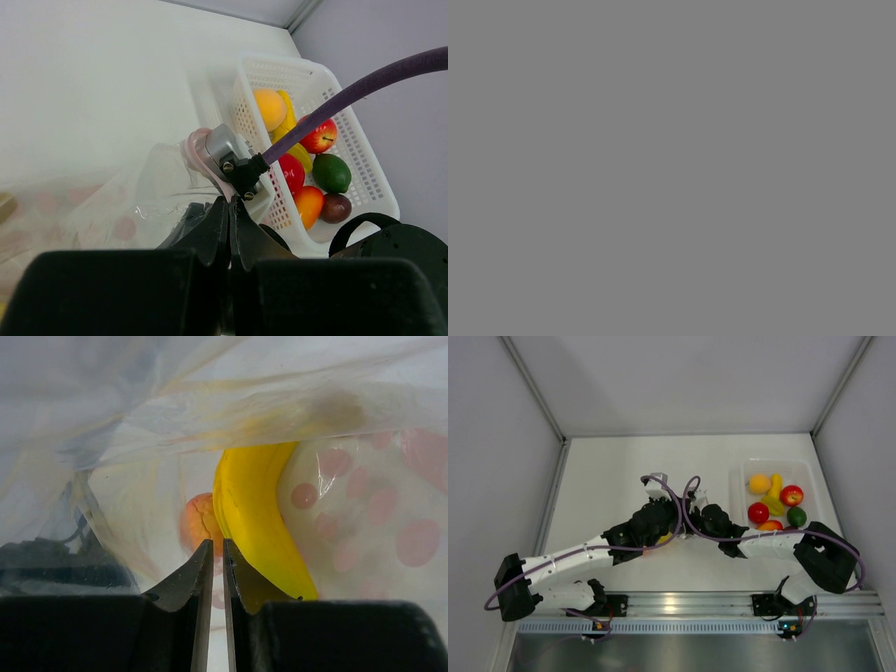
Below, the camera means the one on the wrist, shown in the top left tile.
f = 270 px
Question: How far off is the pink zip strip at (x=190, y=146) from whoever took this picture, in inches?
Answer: 5.8

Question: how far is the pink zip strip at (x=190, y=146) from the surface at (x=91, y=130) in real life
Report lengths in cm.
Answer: 29.3

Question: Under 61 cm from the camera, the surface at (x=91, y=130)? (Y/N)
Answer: Y

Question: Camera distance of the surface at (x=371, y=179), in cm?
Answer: 52.2

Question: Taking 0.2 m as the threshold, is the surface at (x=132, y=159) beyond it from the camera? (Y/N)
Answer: Y

